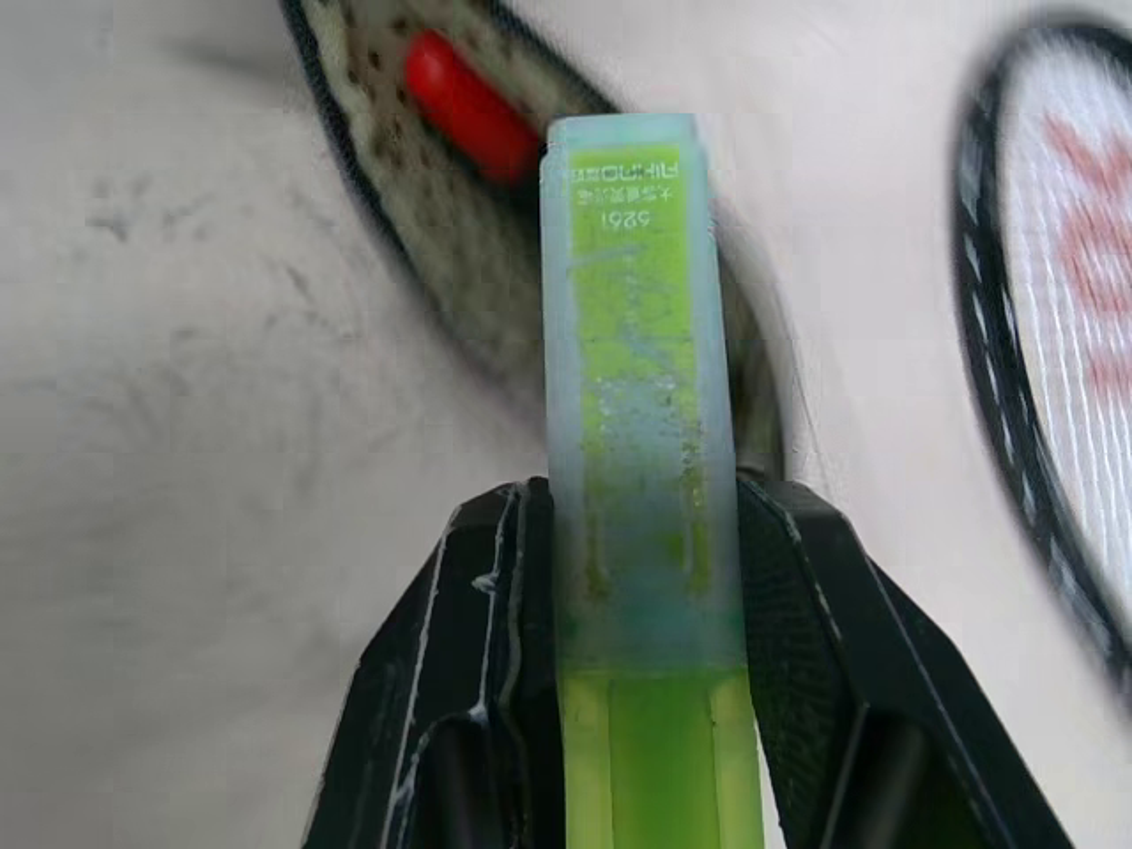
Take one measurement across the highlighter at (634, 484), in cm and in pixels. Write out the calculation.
Real size ≈ 2.3 cm
Opposite edges: (550, 489), (734, 479)
Apparent size = √((734 − 550)² + (489 − 479)²) = 184 px
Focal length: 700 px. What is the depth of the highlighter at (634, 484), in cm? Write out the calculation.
Depth = focal length × real size / apparent size = 700 × 2.3 / 184 = 8.7 cm
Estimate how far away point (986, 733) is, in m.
0.06
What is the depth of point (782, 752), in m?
0.07
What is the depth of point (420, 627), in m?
0.06
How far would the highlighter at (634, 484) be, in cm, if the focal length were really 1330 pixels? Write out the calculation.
Depth = focal length × real size / apparent size = 1330 × 2.3 / 184 = 16.6 cm
